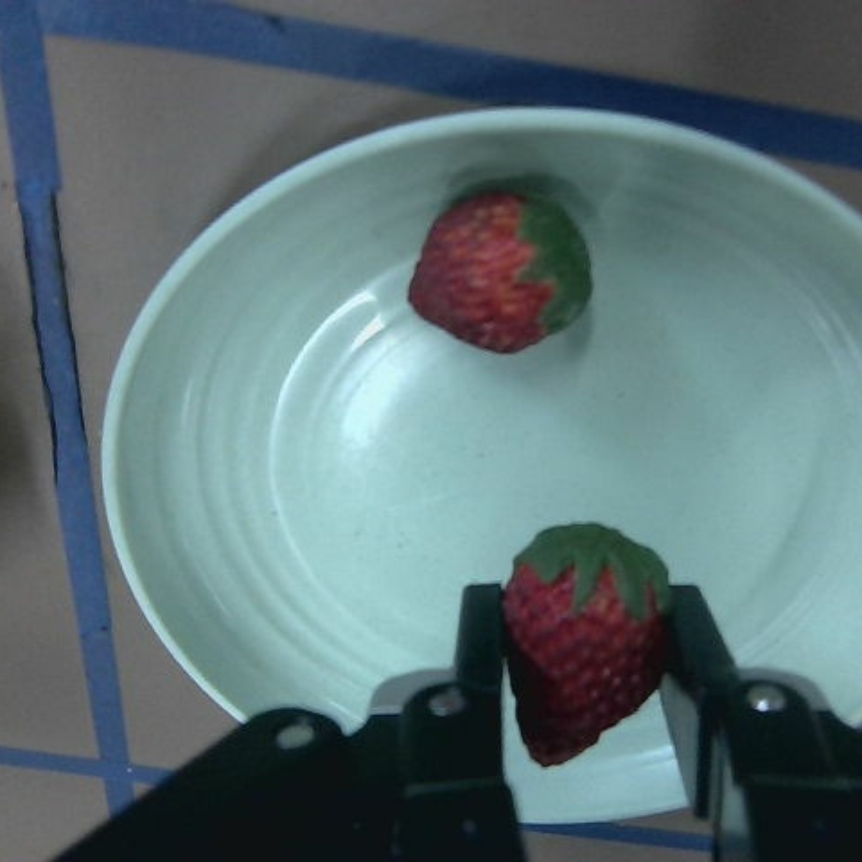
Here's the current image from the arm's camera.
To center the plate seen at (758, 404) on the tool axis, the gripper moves 4.2 cm right and 3.6 cm up.
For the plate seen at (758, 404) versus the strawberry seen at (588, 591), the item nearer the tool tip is the strawberry.
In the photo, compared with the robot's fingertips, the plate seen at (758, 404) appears higher.
